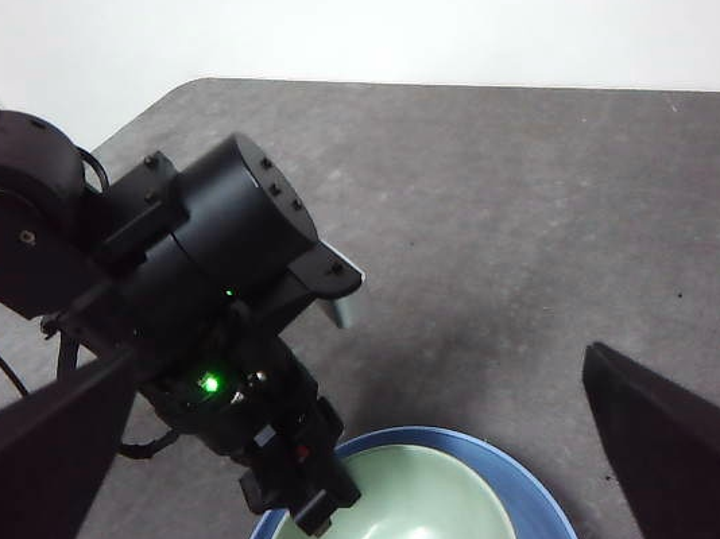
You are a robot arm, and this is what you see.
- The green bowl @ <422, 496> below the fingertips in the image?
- Yes.
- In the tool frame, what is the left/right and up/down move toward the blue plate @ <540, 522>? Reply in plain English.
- The sideways and vertical offset from the gripper's axis to the blue plate @ <540, 522> is 10.4 cm right and 22.3 cm down.
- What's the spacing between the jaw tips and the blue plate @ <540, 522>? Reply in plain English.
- The separation between the fingertips and the blue plate @ <540, 522> measures 29.6 cm.
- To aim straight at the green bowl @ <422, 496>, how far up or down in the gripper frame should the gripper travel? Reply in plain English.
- Relative to where the jaws point in the wrist view, the green bowl @ <422, 496> is 22.4 cm down.
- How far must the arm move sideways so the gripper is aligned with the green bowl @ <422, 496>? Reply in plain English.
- Measured left/right from the fingertips, the green bowl @ <422, 496> sits 3.8 cm right.
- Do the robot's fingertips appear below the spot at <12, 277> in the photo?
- Yes.
